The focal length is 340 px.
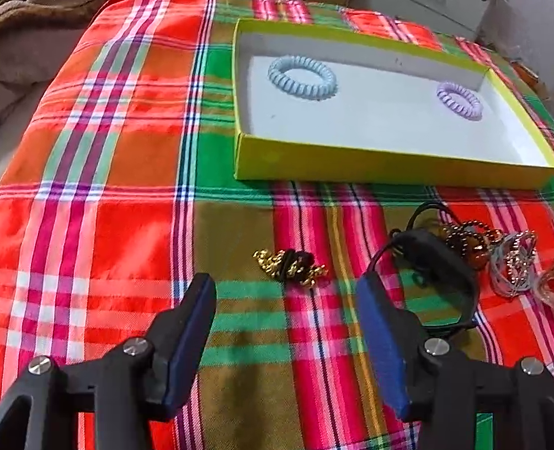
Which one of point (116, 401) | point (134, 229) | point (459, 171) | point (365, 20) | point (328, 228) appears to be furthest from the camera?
point (365, 20)

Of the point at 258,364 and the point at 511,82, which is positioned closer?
the point at 258,364

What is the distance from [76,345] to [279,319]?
96mm

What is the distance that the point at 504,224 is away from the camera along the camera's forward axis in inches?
8.49

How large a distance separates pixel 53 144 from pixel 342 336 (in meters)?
0.206

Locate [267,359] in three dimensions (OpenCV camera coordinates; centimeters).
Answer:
(-0.5, 6.1, 14.6)

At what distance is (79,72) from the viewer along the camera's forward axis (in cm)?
22.0

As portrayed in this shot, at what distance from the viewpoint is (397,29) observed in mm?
356

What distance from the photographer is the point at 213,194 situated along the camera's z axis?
0.184 m

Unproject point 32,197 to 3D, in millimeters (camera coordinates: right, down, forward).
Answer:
(-141, -12, 158)

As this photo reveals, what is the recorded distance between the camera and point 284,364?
146mm

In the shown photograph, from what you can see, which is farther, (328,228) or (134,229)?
(328,228)

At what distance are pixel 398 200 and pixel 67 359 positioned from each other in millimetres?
207

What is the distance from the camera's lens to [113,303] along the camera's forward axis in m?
0.142

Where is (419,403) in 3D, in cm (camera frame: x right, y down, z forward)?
(3.2, 4.2, 6.5)

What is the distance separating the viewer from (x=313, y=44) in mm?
270

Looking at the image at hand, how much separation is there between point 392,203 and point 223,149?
11.1 cm

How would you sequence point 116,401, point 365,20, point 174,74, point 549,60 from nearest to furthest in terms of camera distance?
point 116,401 → point 174,74 → point 365,20 → point 549,60

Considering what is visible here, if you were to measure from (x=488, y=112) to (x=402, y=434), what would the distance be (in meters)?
0.319

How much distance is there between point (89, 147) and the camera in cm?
18.5

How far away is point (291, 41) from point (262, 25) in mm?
29

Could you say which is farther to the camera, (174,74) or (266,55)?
(266,55)

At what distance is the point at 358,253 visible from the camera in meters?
0.184
